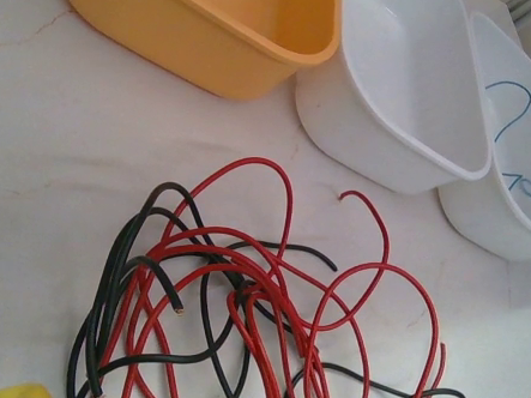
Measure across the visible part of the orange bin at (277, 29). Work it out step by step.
Actual size ≈ 14.4 cm
Edges: (89, 22), (339, 22)
Size in pixels = 339 - 89 = 250 px
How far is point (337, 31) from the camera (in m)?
0.284
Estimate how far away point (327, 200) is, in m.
0.329
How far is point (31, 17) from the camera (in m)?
0.235
